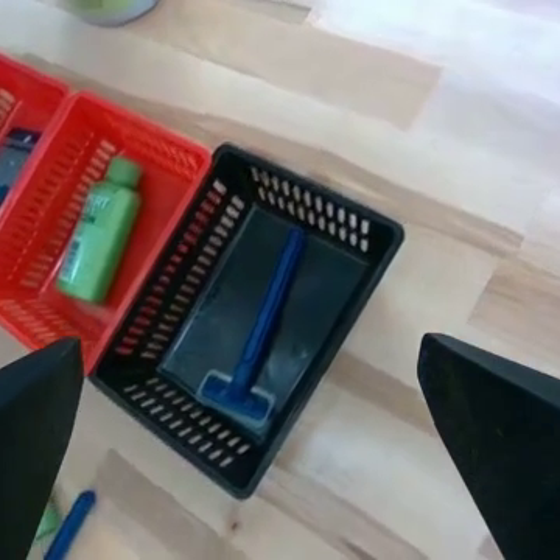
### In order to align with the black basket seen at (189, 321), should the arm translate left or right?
left

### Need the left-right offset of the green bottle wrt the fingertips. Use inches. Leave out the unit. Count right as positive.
-3.5

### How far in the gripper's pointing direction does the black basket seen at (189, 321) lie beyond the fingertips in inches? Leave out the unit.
7.9

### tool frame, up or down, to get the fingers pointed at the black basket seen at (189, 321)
down

